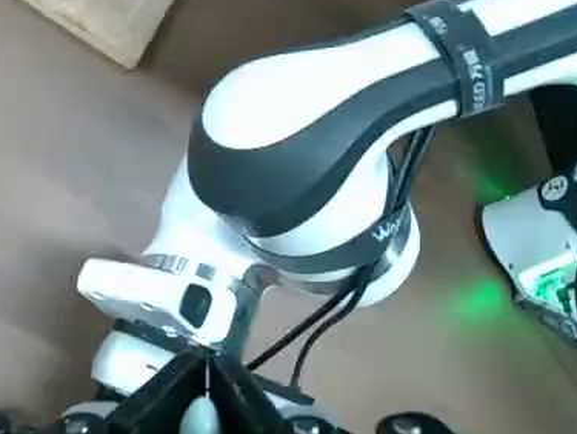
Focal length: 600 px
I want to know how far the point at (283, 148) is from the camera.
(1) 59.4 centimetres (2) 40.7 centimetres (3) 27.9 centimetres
3
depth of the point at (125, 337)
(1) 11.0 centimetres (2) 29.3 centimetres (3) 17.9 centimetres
2
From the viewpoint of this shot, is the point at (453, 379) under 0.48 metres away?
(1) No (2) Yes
1
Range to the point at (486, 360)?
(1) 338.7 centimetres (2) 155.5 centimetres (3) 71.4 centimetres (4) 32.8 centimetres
3
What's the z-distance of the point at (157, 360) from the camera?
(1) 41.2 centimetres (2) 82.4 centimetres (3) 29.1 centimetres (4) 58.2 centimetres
3
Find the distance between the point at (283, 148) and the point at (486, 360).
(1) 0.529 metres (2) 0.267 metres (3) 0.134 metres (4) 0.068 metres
1
